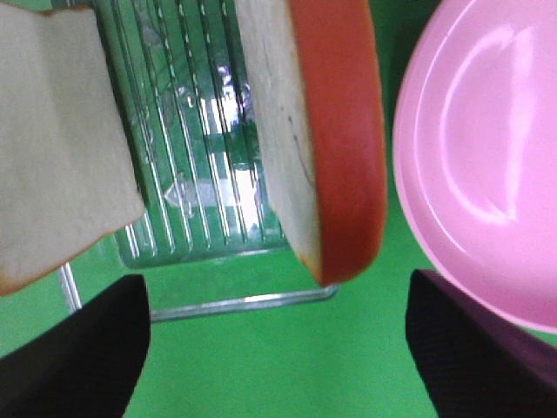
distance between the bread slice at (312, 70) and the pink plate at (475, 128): 16.1 cm.
